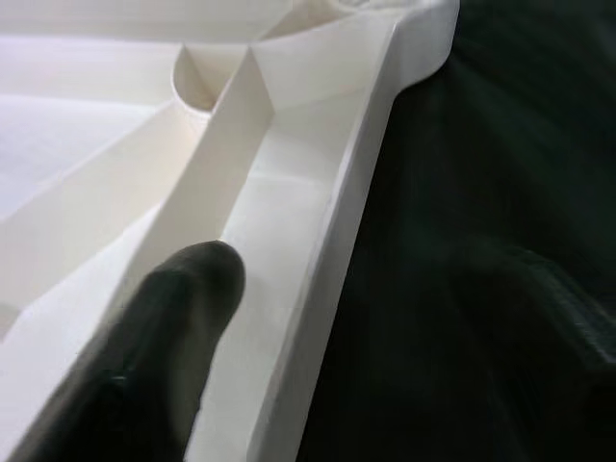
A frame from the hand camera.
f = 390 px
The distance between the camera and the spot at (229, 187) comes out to 0.169 m.
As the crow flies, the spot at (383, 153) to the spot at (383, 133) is 0.009 m.
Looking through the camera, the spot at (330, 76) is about 0.175 m away.
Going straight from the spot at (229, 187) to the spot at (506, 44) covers 0.152 m.
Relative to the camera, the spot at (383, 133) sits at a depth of 0.169 m.
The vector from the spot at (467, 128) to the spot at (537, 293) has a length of 0.114 m.
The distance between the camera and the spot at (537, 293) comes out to 0.068 m.
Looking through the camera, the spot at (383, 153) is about 0.167 m away.
